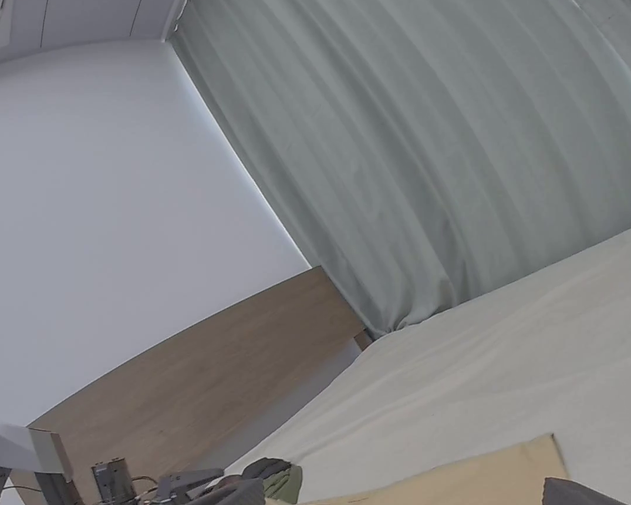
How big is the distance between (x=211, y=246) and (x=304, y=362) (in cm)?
66.2

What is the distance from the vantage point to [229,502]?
67mm

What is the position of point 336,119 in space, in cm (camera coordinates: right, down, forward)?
(6.8, -55.5, 127.7)

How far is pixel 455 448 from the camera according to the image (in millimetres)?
287

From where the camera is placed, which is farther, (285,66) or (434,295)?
(285,66)

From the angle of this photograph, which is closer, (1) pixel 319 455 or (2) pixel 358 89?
(1) pixel 319 455

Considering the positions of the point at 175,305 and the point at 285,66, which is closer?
the point at 175,305

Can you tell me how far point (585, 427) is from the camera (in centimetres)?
17.4

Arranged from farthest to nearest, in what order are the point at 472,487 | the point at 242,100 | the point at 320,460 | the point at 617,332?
the point at 242,100 > the point at 320,460 > the point at 617,332 > the point at 472,487

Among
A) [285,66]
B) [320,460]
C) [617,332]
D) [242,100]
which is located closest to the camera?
[617,332]

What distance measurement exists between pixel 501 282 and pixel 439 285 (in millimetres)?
245

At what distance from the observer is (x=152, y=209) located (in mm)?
1381

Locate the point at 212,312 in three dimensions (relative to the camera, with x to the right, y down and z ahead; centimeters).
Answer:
(-42.7, 23.0, 125.3)

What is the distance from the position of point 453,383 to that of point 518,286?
1.712ft

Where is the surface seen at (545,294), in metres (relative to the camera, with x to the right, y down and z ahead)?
(0.533, 0.075, 0.579)

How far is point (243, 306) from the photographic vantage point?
126.5 cm

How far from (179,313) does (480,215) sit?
1.18m

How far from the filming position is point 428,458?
30.4 cm

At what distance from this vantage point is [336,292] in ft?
4.91

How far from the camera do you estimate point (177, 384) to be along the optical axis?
3.203 feet

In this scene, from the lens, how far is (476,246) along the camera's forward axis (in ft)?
3.27

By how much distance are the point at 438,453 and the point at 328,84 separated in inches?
52.26

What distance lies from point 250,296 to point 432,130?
0.98m
